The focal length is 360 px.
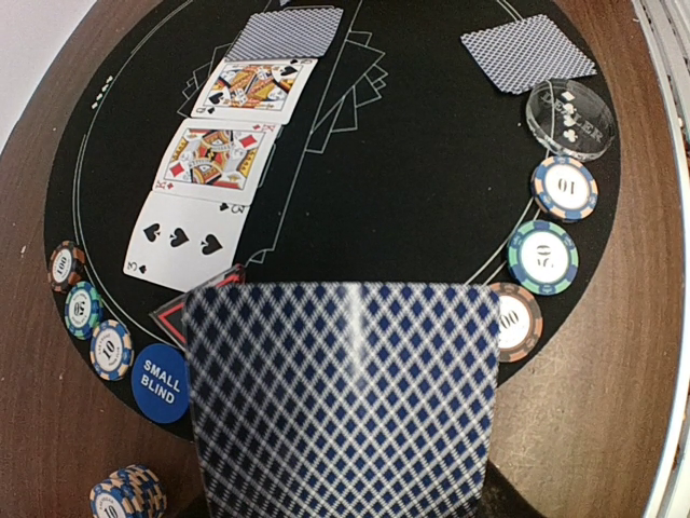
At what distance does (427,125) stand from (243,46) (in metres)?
0.168

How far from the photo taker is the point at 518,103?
0.199 m

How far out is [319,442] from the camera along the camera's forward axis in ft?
0.206

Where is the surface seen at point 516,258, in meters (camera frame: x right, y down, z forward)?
(0.083, -0.006, 0.172)

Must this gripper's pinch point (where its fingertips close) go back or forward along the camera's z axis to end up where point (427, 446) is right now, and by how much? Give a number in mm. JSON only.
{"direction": "back", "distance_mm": 30}

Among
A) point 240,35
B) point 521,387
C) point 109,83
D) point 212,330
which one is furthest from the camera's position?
point 109,83

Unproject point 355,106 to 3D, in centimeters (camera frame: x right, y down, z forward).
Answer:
(0.0, -10.4, 21.5)

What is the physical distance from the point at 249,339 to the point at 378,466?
3.5 centimetres

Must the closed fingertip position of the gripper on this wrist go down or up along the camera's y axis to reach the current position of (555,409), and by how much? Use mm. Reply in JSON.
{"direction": "down", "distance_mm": 20}

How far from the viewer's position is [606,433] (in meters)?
0.151

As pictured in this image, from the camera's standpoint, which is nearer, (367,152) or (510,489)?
(510,489)

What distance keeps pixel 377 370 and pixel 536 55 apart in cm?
25.1

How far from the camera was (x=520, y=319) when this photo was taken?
6.49 inches

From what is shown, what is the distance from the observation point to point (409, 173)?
19.9 centimetres

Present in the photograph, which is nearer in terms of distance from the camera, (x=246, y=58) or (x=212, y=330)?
(x=212, y=330)

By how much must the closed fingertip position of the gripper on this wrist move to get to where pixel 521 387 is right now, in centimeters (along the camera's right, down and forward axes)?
(8.4, 0.7, 7.2)

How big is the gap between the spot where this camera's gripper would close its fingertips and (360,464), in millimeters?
34

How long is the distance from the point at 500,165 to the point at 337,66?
0.131 metres

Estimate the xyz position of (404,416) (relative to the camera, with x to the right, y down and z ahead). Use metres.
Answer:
(0.009, 0.027, 0.063)

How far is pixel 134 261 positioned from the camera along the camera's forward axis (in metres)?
0.215

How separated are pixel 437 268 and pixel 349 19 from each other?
0.206 m

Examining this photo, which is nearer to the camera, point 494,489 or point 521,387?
point 494,489

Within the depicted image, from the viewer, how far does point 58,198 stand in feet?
0.816

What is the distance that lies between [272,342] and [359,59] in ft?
0.749

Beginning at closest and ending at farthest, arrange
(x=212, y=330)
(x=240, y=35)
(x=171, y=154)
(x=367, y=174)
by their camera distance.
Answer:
(x=212, y=330) → (x=367, y=174) → (x=171, y=154) → (x=240, y=35)

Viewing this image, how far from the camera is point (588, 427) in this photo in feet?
0.504

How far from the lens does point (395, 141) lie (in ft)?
0.671
